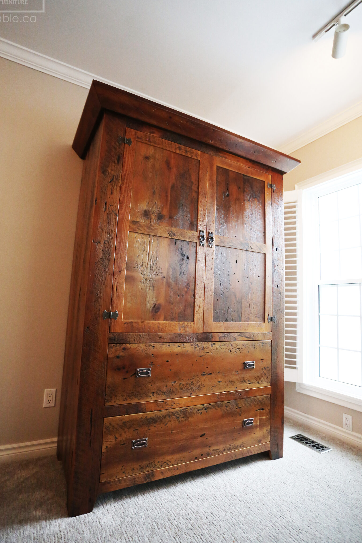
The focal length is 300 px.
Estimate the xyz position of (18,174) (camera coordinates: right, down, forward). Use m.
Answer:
(-1.12, -0.67, 2.02)

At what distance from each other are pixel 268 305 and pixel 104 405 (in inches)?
49.8

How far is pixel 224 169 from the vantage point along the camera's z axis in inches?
80.3

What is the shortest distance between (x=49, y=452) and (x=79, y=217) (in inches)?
63.2

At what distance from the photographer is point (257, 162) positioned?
219 centimetres

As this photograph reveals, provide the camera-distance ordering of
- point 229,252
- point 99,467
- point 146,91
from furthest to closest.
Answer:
point 146,91
point 229,252
point 99,467

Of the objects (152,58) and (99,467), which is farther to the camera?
(152,58)

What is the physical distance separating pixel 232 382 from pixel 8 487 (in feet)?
4.52

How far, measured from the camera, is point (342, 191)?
9.07 feet

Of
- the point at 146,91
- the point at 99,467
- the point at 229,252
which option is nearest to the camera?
the point at 99,467

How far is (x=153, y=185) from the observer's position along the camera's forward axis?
69.3 inches

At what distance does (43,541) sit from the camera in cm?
130

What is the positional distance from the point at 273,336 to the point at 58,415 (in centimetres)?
160

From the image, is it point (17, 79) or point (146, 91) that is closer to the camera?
point (17, 79)

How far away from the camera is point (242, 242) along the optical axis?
2063 millimetres

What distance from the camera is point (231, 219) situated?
2.04m

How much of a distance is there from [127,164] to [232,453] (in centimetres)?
190

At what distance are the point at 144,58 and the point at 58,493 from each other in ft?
9.17

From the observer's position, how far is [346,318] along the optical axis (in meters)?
2.63

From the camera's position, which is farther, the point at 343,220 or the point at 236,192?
the point at 343,220

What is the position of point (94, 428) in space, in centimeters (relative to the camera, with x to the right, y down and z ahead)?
(-43, 78, 151)

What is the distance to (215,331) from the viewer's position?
1899mm

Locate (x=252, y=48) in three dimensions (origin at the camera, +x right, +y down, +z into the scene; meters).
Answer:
(0.50, -1.54, 1.99)
